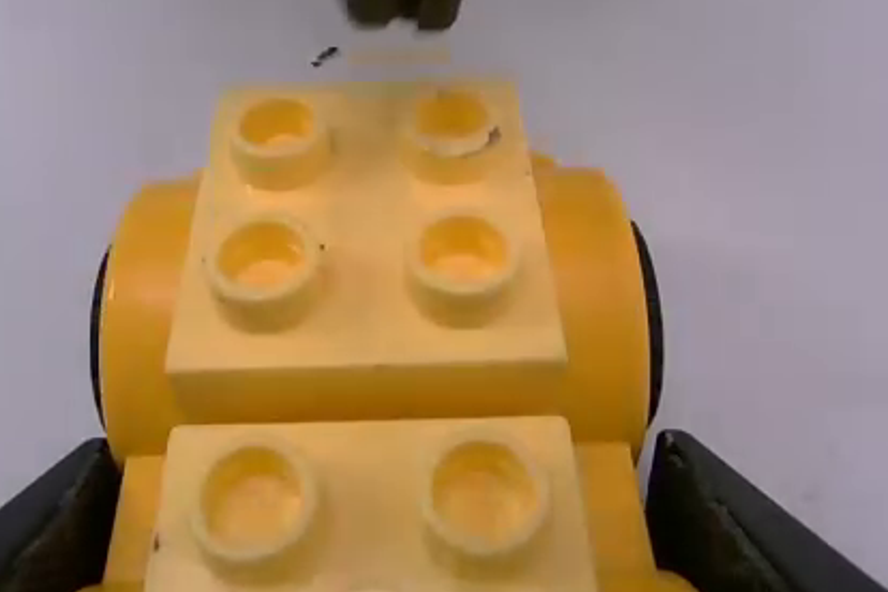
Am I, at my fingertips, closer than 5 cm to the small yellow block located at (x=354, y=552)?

Yes.

